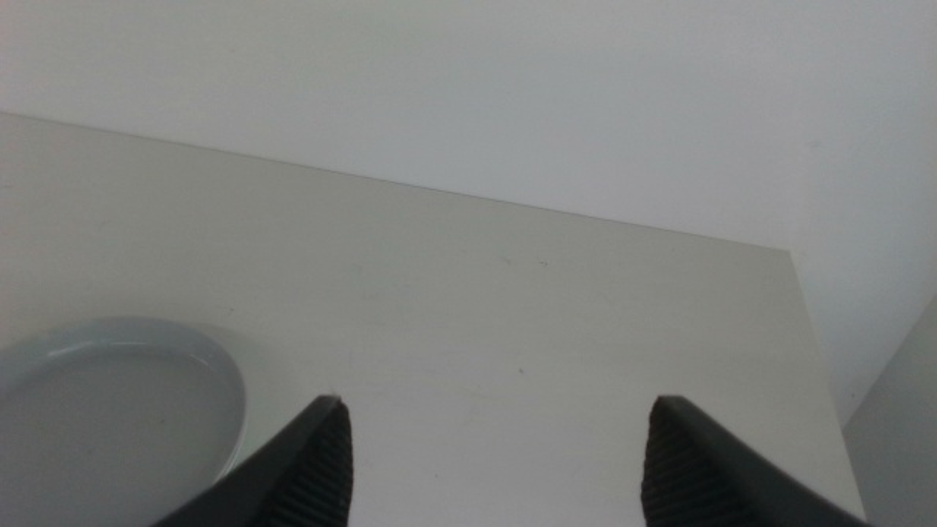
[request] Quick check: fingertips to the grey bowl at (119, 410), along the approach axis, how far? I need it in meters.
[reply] The grey bowl at (119, 410) lies ahead of the gripper tips, along the gripper axis, by 0.272 m.
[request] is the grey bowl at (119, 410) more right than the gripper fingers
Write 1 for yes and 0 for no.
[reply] 0
